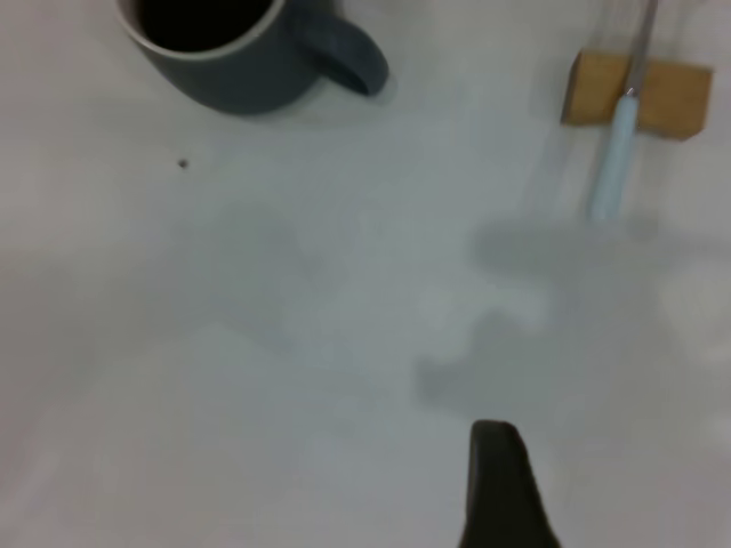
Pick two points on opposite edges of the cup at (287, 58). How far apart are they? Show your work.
True size: about 10.8 cm
Opposite edges: (146, 58), (384, 58)
Apparent size = 384 - 146 = 238 px
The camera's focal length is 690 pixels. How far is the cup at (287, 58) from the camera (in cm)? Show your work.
Distance from the camera = focal length * true size / apparent size = 690 * 10.8 / 238 = 31.3 cm
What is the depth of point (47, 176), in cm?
39.5
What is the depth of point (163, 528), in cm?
37.9
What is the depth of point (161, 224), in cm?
38.5
